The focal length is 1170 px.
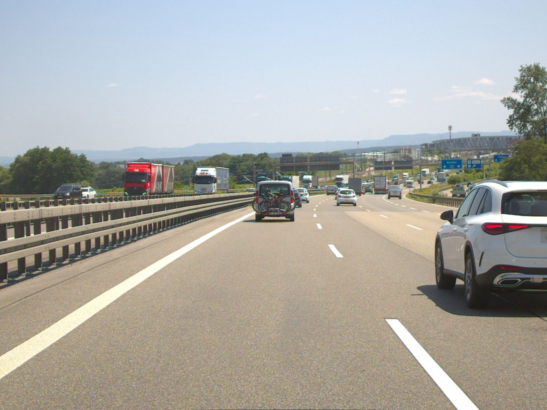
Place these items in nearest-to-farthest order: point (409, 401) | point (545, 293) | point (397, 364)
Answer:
point (409, 401), point (397, 364), point (545, 293)

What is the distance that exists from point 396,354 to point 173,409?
3.23 m

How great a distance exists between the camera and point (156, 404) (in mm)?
8353

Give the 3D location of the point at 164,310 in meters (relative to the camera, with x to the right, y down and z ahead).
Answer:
(-1.36, 1.30, 14.67)

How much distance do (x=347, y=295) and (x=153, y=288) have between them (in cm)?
303

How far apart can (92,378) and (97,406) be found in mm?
1187

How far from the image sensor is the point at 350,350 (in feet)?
36.7

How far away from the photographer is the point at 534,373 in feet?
32.6

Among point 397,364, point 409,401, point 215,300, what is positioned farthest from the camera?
point 215,300

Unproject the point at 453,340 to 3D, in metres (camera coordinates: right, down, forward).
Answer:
(1.83, 1.38, 11.93)

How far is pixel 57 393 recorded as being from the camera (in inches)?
350

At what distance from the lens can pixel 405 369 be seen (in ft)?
32.7

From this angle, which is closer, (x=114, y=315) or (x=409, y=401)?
(x=409, y=401)

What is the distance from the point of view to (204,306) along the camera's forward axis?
1499 centimetres

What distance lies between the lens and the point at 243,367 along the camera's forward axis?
393 inches

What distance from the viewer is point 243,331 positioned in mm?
12533

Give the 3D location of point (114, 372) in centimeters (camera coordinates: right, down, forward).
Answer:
(-134, 140, 987)

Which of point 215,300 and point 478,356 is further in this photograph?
point 215,300

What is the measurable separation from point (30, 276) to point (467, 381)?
11.6 metres

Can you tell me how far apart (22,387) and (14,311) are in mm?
5472

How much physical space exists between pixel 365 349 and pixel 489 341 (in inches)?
57.0

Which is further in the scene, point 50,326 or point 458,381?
point 50,326

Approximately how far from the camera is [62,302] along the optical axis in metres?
15.4
